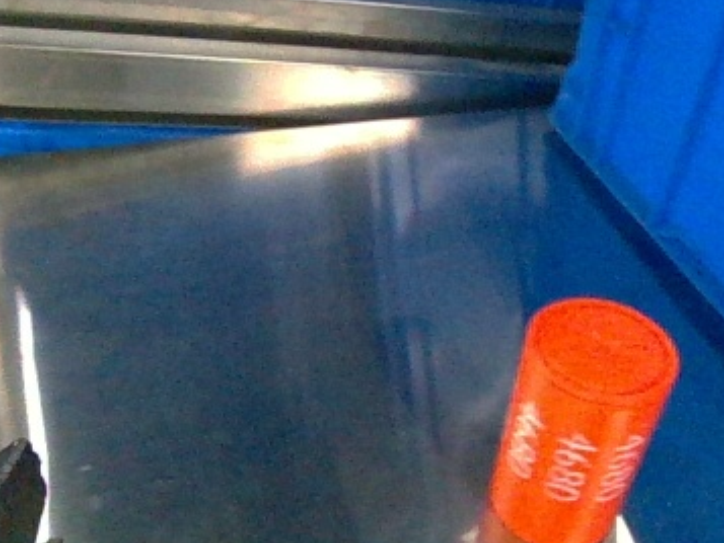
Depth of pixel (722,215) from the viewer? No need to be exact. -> 40 cm
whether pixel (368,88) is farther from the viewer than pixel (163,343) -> yes
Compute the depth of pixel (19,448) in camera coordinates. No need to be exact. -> 9 cm
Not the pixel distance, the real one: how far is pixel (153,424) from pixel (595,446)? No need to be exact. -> 18 cm
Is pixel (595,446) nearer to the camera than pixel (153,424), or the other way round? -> pixel (595,446)
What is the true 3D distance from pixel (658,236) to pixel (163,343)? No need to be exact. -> 26 cm
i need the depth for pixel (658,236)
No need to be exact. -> 44 cm
